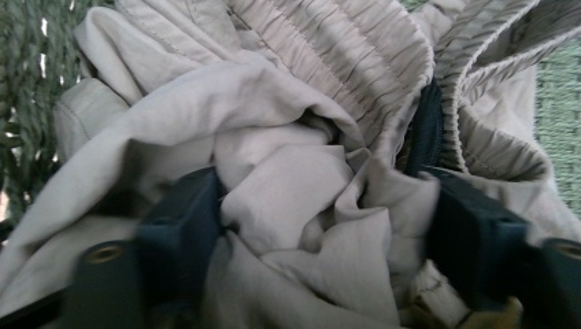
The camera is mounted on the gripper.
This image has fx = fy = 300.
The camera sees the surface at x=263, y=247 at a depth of 3 inches.
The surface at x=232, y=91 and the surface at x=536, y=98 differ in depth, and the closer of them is the surface at x=232, y=91.
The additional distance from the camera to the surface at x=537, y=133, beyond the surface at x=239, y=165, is 3 inches.
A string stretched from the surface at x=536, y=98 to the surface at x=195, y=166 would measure 8 inches.
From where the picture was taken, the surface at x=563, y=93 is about 7 inches away.
